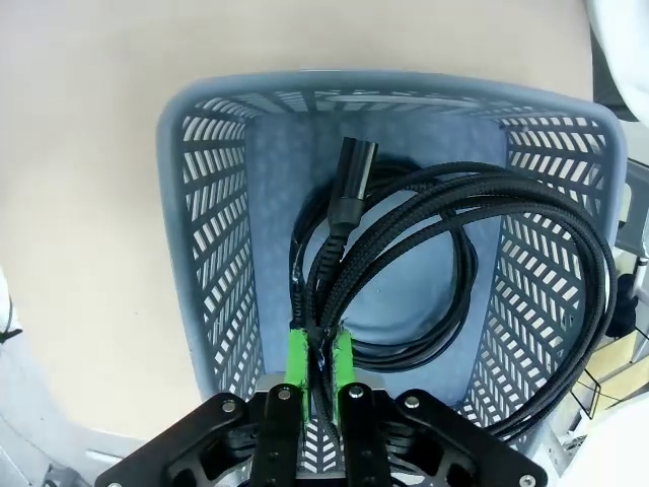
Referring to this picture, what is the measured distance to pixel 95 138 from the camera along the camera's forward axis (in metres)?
0.254

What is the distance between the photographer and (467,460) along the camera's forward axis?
76 millimetres

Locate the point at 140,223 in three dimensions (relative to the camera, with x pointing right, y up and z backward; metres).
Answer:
(-0.154, 0.023, -0.281)

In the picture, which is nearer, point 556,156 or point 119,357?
point 556,156

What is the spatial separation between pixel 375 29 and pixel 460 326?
0.830ft

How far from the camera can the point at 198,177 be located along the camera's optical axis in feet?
0.554

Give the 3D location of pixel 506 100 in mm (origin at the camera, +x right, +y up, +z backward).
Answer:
(81, 66, -139)

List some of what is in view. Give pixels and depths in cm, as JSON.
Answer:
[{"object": "basket wall", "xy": [208, 233], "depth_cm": 18.7}]

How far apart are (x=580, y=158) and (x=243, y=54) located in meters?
0.235

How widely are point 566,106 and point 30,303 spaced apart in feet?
1.595

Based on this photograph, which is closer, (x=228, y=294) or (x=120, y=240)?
(x=228, y=294)

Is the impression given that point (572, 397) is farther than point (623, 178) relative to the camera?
Yes

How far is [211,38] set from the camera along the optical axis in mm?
231

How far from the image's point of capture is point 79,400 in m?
0.360

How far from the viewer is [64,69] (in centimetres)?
23.0

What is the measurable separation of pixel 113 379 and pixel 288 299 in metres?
0.232

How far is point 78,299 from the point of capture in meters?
0.308

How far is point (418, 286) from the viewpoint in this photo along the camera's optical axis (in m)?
0.301
